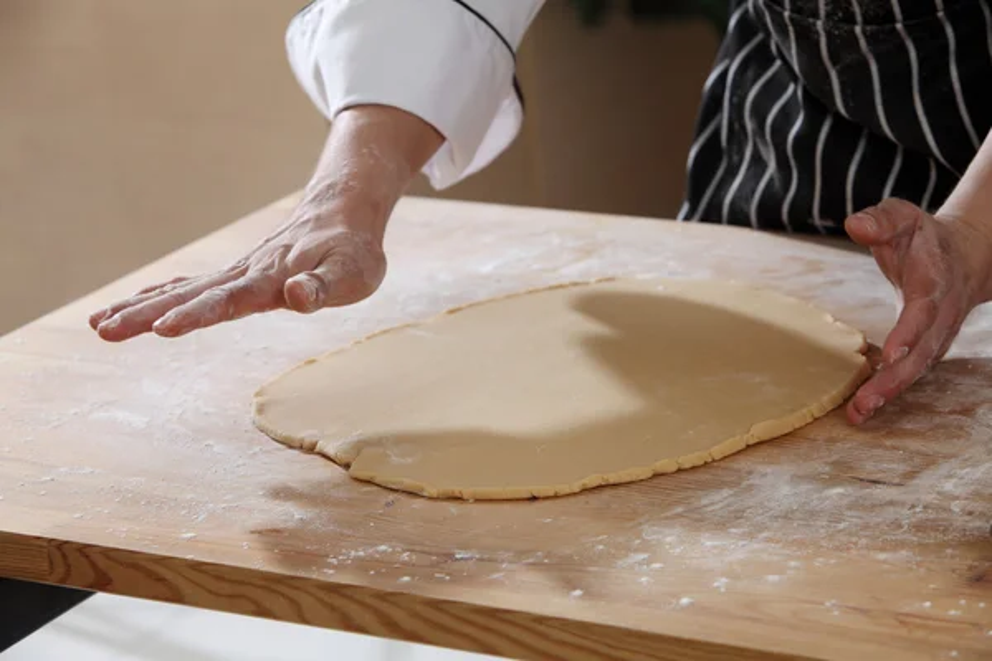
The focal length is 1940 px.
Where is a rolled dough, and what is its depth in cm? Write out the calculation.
Pixel: (567, 389)
Edges: (260, 423), (860, 354)
Size in the image = √((860 − 260)² + (423 − 354)²) = 604 px
Real size ≈ 42.0 cm
Depth = focal length × real size ÷ size in the image = 1940 × 42.0 ÷ 604 = 134.9 cm
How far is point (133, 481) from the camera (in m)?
1.254
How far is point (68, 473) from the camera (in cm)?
126.7
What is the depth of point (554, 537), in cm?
116.4
